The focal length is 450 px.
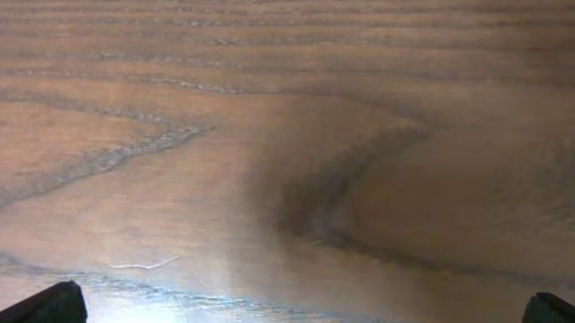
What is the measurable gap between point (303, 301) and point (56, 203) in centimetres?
10.3

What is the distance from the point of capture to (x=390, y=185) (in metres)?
0.162

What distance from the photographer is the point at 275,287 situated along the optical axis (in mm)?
162

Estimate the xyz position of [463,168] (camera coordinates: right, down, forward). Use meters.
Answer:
(0.063, 0.002, 0.160)

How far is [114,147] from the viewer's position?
179 mm

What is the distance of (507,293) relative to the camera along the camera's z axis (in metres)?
0.151

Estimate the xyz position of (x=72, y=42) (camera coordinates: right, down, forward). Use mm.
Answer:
(-89, -50, 188)

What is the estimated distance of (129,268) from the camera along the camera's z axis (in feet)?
0.560

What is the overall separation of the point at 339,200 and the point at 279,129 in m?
0.035

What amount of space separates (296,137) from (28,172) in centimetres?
10.8

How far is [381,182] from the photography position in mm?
163

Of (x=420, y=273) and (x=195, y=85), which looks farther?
(x=195, y=85)

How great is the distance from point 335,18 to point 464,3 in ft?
0.162

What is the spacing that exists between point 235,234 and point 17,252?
87mm

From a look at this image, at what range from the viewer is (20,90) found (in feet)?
0.618

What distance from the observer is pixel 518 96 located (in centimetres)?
16.1

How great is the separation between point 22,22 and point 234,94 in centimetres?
9.9

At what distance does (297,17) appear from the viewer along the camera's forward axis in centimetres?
17.7

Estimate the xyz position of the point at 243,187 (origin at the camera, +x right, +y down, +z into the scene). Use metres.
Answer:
(-0.016, 0.010, 0.169)
